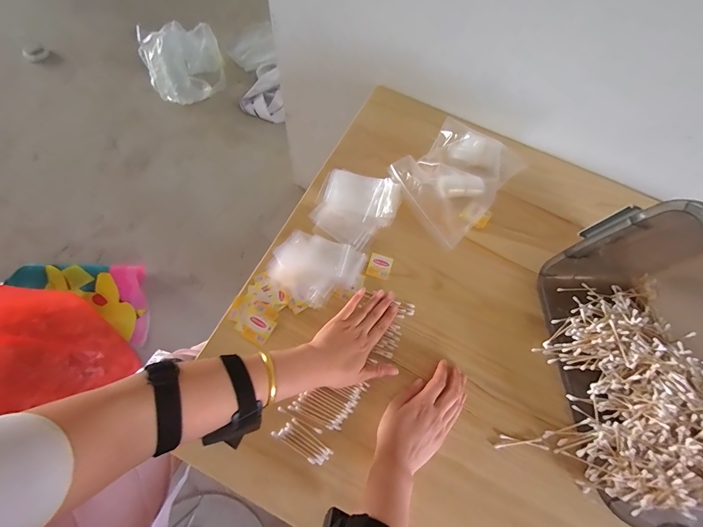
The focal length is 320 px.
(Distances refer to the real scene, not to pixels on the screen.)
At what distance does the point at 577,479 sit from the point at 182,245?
1164 mm

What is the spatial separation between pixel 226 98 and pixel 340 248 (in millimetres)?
1106

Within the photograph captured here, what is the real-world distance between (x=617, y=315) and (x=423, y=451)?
15.15 inches

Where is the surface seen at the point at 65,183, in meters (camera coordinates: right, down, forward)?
(-1.103, -0.308, 1.237)

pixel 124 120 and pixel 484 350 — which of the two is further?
pixel 124 120

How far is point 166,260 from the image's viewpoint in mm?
1083

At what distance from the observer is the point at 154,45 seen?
3.755ft

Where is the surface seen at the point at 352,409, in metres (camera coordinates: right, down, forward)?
(0.002, 0.213, 0.470)

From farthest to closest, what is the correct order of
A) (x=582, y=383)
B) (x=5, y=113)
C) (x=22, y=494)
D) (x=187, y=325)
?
1. (x=5, y=113)
2. (x=187, y=325)
3. (x=582, y=383)
4. (x=22, y=494)

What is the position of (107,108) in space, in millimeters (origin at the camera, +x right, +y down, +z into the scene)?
(-983, -625, 1295)

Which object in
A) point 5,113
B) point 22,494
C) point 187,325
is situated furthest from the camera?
point 5,113

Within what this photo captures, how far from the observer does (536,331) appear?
1.714ft

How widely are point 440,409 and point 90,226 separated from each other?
1341mm

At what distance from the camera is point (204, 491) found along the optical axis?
820mm

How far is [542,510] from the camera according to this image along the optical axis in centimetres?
44.4

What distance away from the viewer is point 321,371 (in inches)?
16.58

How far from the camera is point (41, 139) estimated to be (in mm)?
1215

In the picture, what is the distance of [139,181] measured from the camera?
119.5 cm

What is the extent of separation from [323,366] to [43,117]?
1526mm

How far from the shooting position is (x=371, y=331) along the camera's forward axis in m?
0.496

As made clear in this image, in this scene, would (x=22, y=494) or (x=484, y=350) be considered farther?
(x=484, y=350)

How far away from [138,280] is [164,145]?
0.563 m

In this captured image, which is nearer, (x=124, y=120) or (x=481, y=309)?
(x=481, y=309)
